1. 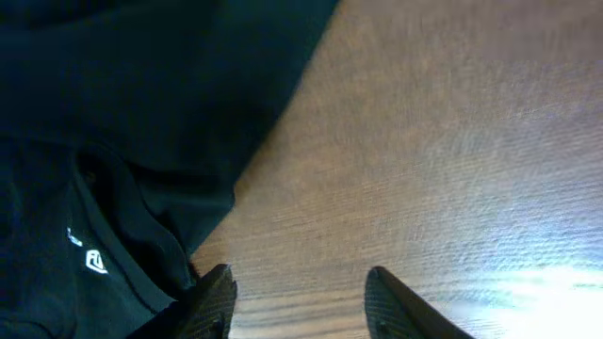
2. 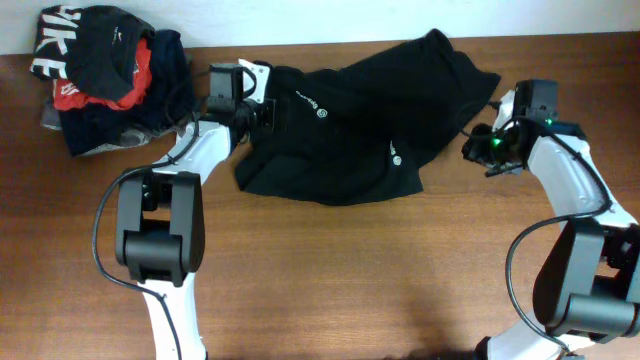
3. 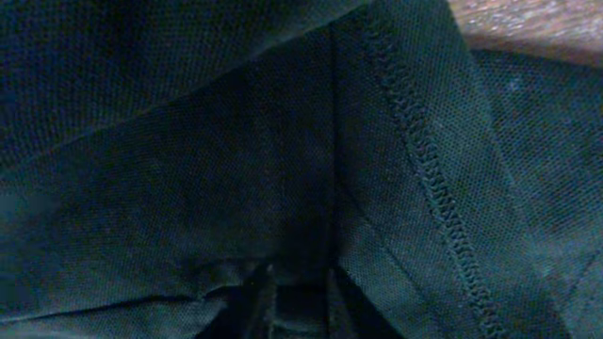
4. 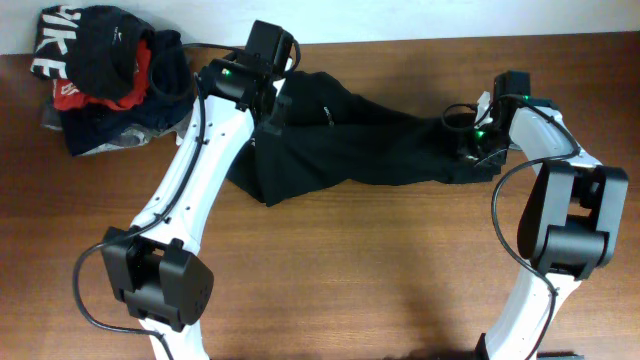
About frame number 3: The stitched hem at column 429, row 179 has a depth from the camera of 77 mm.
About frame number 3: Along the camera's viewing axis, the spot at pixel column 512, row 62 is 74 mm out.
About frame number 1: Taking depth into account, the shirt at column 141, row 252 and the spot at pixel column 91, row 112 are 101 mm apart.
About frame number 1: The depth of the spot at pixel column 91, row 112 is 204 mm.
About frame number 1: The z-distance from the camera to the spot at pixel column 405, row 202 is 166 mm.
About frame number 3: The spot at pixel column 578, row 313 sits 91 mm from the camera.
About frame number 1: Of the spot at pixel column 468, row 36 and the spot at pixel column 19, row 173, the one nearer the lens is the spot at pixel column 468, row 36.
